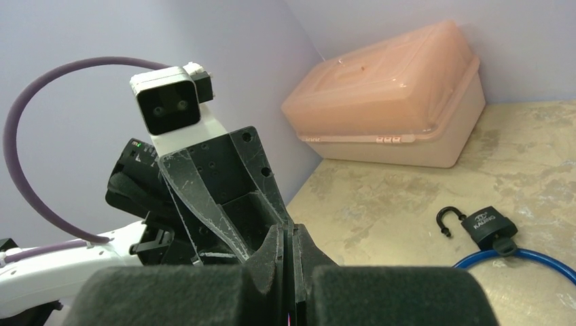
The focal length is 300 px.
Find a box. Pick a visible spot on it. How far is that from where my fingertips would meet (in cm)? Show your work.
Where the fingertips would meet: pixel (288, 238), depth ≈ 14.6 cm
Box: pixel (384, 105), depth ≈ 52.1 cm
Forward = object depth − fingertip depth = 52.1 − 14.6 = 37.5 cm
Right of the fingertips ≈ 16.5 cm
Down from the fingertips ≈ -14.3 cm
Distance = √(forward² + right² + down²) = √(37.5² + 16.5² + (-14.3)²) = 43.4 cm
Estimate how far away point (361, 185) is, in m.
0.70
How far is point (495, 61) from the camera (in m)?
0.54
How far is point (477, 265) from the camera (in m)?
0.42
